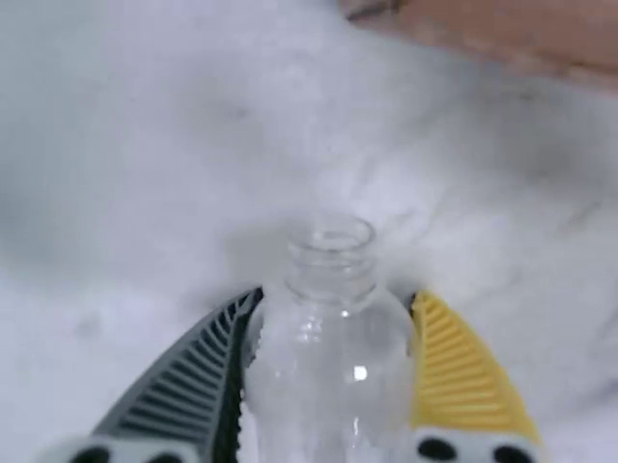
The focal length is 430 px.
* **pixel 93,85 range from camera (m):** 0.103
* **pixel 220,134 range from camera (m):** 0.107
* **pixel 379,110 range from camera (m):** 0.105
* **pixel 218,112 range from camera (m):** 0.105
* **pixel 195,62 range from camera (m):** 0.101
